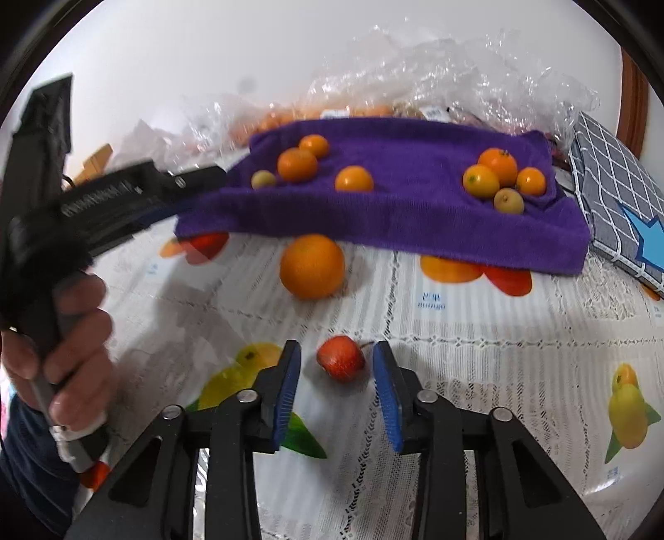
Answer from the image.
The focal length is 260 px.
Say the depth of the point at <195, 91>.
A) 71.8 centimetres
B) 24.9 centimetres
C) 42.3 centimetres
C
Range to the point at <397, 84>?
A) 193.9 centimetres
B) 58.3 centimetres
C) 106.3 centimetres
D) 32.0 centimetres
D
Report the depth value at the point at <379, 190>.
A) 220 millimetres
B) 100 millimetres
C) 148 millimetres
A
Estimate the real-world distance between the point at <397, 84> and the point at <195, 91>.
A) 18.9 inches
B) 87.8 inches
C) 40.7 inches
A
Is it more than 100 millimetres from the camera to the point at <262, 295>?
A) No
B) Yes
B
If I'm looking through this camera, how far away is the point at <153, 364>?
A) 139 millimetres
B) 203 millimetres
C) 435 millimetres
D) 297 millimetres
A
